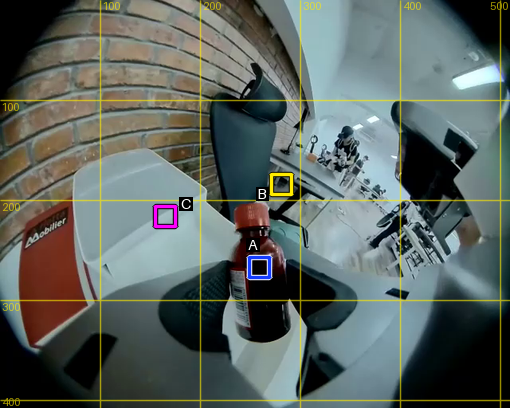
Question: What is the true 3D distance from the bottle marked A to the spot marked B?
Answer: 2.358 m

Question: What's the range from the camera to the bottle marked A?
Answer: 0.078 m

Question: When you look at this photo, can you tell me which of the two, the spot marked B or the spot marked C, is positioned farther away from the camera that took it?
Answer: The spot marked B

